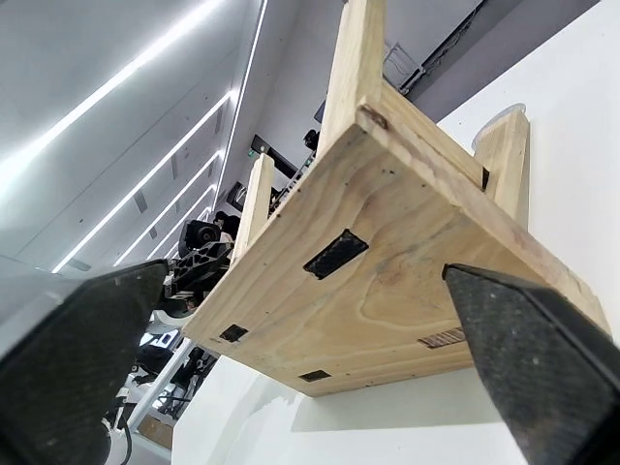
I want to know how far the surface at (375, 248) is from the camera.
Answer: approx. 0.127 meters
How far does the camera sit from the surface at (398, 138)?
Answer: approx. 0.100 meters
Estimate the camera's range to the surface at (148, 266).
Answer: approx. 0.091 meters
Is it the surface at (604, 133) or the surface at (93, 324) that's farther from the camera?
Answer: the surface at (604, 133)
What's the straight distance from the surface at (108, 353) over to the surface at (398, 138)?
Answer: approx. 0.104 meters
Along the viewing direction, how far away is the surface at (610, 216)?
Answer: approx. 0.153 meters
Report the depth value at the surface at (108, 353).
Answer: approx. 0.069 meters
